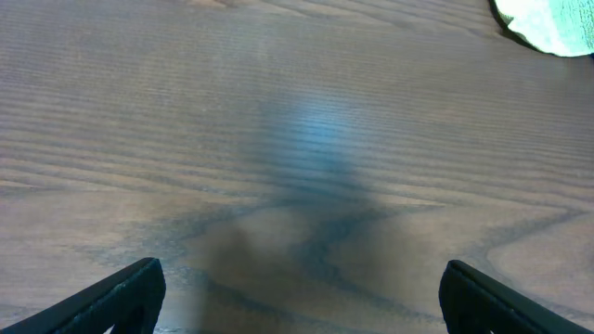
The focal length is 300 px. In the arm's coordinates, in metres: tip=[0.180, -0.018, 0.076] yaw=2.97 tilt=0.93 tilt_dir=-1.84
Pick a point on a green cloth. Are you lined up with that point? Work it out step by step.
Green cloth: at (551, 23)
Spot straight below the gripper: (275, 294)
Error right in the picture ≈ 0.279 m
Error up in the picture ≈ 0.271 m
Picture right, in the arm's axes = (cos(yaw), sin(yaw)) = (cos(2.97), sin(2.97)) = (-0.985, 0.171)
Picture up, in the arm's axes = (-sin(yaw), cos(yaw)) = (-0.171, -0.985)
Move = error right × picture right + error up × picture up = 0.279 × (-0.985, 0.171) + 0.271 × (-0.171, -0.985) = (-0.321, -0.219) m
New position = tip + move = (0.180, -0.018) + (-0.321, -0.219) = (-0.141, -0.237) m
Distance to move = √((-0.321)² + (-0.219)²) = 0.389 m
Lined up (within 0.02 m)? 0.389 ≥ 0.02, so no
